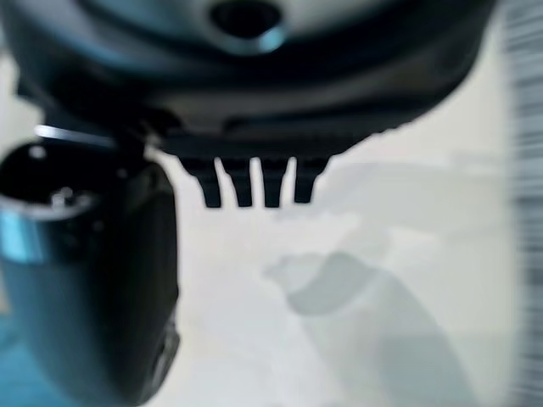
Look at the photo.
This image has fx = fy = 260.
(1) Need to know if the point at column 274, row 167 is further from the camera than the point at column 34, row 320.
Solution: Yes
(2) Answer this for the image: the point at column 260, row 212 closer to the camera than the point at column 59, row 327?
Solution: No
(3) Say the depth of the point at column 113, row 309. Use cm.
Solution: I'd estimate 7.9 centimetres.
(4) Work out how far the point at column 305, row 128 is from the camera's viewpoint. Use cm.
Solution: 6.7 centimetres, roughly.
(5) depth from camera for the point at column 153, row 309
Use cm.
Solution: The camera is 9.5 centimetres from the point at column 153, row 309.
